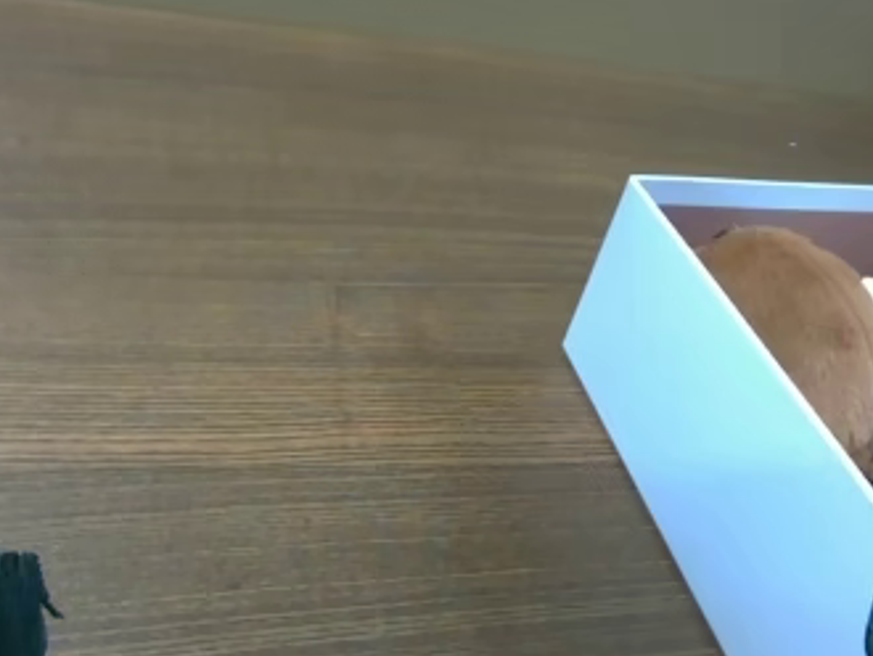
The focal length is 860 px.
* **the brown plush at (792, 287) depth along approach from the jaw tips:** 20.2 cm
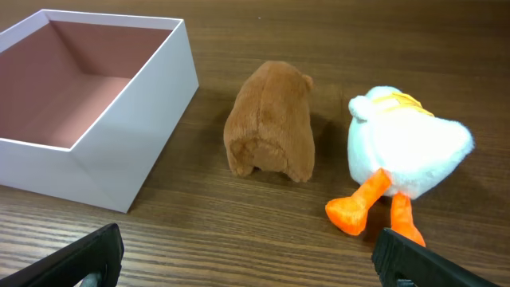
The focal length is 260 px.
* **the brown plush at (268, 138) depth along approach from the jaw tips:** 11.6 cm
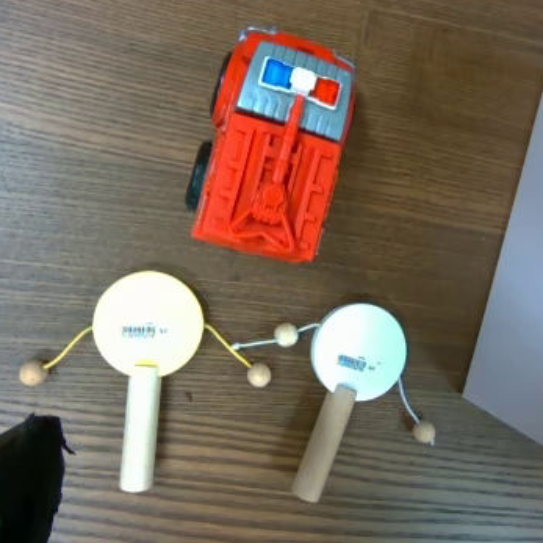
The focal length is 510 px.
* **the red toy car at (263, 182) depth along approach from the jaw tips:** 10.9 cm
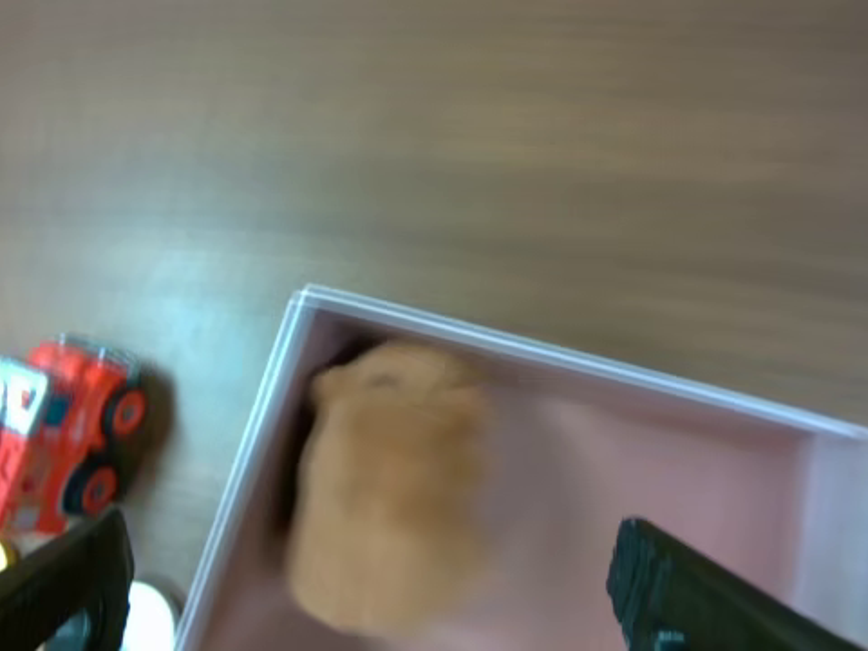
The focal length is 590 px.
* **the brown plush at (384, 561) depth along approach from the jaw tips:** 6.7 cm
